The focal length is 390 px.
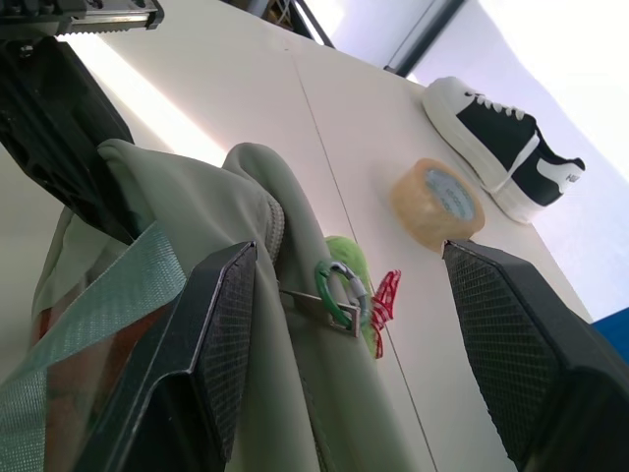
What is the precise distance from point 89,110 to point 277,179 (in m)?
0.067

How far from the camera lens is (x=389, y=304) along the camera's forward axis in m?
0.334

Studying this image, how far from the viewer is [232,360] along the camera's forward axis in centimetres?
7.6

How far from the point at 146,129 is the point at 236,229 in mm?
244

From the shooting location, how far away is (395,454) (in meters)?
0.089

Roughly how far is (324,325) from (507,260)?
50mm

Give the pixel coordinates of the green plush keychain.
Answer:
[344, 250]

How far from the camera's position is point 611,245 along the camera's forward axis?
66.9 cm

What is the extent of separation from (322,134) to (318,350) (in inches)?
14.65

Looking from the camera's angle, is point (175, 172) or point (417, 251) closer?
point (175, 172)

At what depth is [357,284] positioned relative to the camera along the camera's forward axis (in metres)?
0.113

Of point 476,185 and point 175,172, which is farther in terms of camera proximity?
point 476,185

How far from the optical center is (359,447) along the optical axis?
9.1 centimetres

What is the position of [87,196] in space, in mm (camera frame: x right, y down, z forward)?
(-70, -12, 123)

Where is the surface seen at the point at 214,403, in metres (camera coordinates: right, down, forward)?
(-0.016, 0.028, 0.064)

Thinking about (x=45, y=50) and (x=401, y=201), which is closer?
(x=45, y=50)

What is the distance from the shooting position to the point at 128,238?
0.132m

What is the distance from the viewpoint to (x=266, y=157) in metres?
0.137
